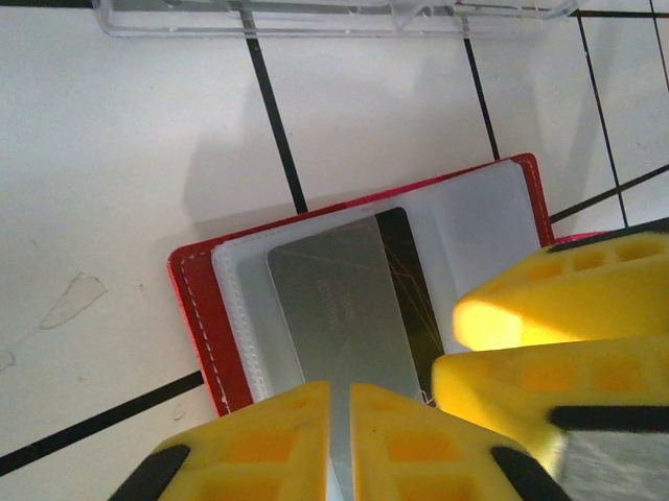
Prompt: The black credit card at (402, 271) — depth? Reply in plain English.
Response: Along the camera's viewing axis, the black credit card at (402, 271) is 13.4 centimeters out.

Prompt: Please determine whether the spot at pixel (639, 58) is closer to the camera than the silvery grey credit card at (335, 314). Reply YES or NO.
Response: NO

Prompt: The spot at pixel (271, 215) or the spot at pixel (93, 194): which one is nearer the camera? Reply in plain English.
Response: Between the spot at pixel (271, 215) and the spot at pixel (93, 194), the lens is nearest to the spot at pixel (93, 194).

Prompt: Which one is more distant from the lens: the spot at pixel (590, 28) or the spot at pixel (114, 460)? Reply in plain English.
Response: Between the spot at pixel (590, 28) and the spot at pixel (114, 460), the more distant from the lens is the spot at pixel (590, 28).

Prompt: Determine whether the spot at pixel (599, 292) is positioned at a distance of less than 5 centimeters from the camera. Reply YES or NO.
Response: NO

